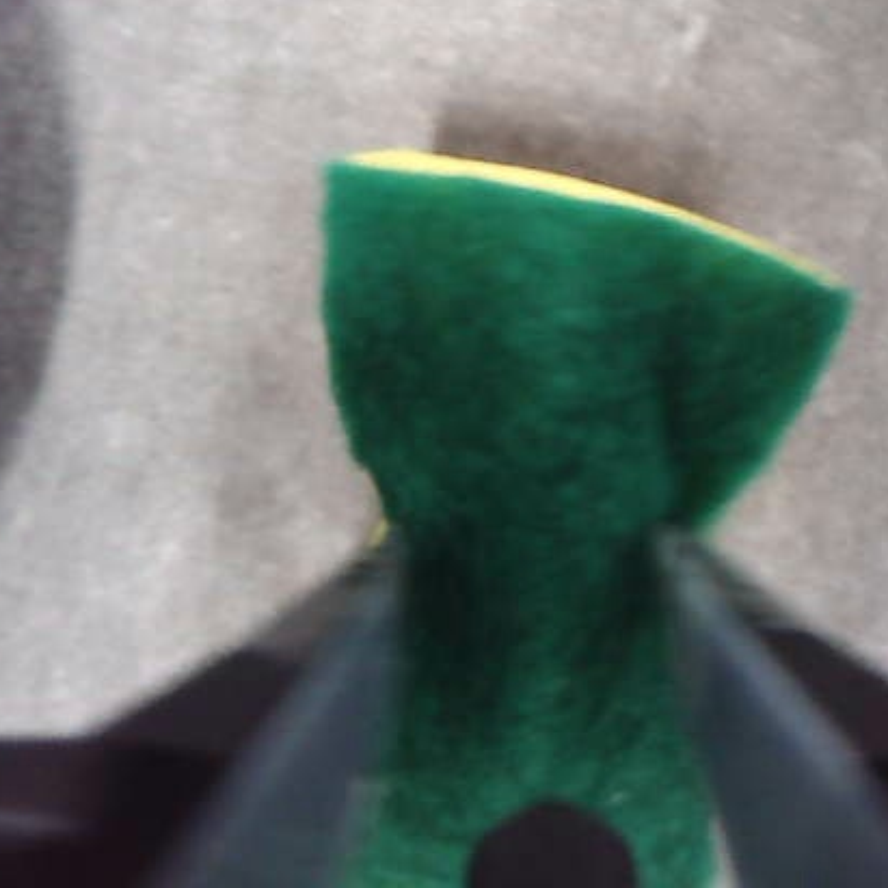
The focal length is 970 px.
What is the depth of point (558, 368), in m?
0.12
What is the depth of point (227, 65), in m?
0.15
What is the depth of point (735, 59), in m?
0.15
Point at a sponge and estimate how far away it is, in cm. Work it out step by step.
Position in the image: (573, 359)
Edges: (586, 182), (586, 811)
Size in pixels = 811 - 182 = 629 px
Physical size ≈ 8.0 cm
Depth = focal length * physical size / size in pixels = 970 * 8.0 / 629 = 12.3 cm
